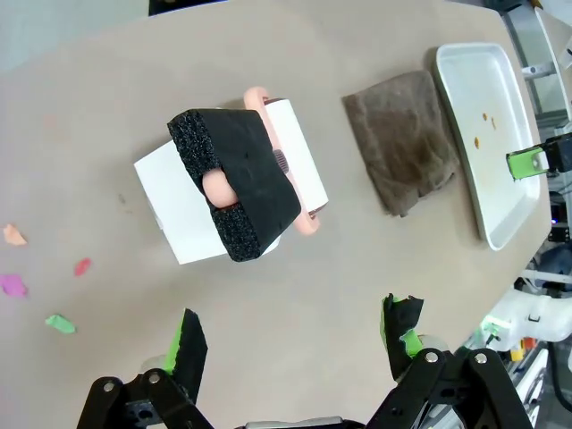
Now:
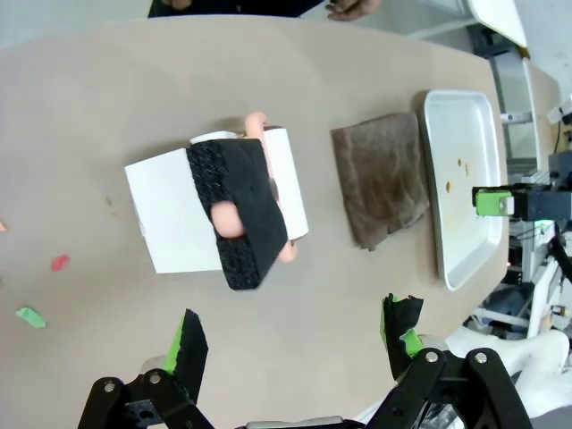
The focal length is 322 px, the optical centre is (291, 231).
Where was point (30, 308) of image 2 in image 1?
[59, 315]
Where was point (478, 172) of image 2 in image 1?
[506, 126]
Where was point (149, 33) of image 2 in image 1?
[143, 32]
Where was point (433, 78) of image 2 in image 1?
[443, 33]
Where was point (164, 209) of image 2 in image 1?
[176, 198]
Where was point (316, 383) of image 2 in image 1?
[362, 363]
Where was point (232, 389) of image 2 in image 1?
[273, 376]
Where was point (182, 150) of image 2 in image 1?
hidden
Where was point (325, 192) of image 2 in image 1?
[345, 162]
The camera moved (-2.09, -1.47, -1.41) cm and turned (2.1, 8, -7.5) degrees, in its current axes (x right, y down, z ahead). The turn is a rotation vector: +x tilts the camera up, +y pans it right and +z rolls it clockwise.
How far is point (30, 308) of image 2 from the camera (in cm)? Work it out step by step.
Match in image 1: (59, 315)
Lens distortion: too large to triangulate
Depth ~ 21.9 cm
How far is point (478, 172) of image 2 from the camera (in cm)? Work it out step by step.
Match in image 1: (506, 126)
Lens distortion: too large to triangulate
Depth ~ 63.1 cm
